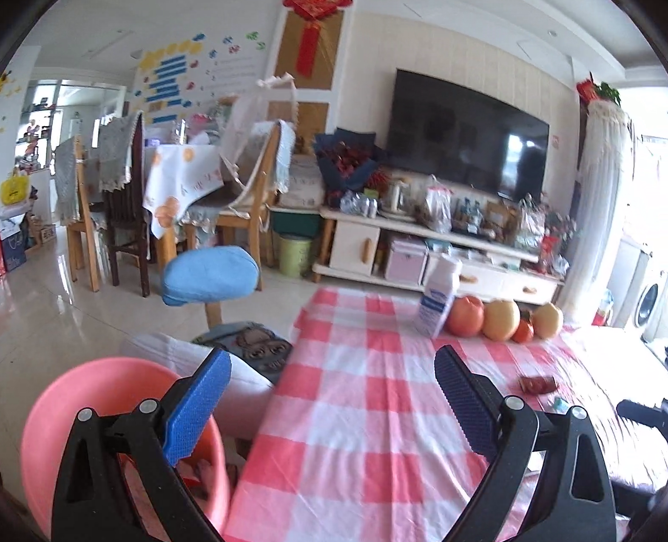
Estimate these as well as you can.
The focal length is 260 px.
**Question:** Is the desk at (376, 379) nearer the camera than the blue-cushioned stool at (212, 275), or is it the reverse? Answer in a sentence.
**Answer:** From the camera's viewpoint, the closer of the desk at (376, 379) and the blue-cushioned stool at (212, 275) is the desk.

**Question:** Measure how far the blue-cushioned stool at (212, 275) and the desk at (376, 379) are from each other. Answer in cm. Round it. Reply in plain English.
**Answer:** Straight-line distance, the blue-cushioned stool at (212, 275) to the desk at (376, 379): 45 centimeters.

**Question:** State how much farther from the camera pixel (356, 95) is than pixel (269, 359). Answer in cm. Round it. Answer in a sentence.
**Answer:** With pixel (269, 359) set to zero depth, pixel (356, 95) sits at 86 centimeters.

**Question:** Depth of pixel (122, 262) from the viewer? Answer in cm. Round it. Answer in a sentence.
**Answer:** Relative to the camera, pixel (122, 262) sits at a depth of 142 centimeters.

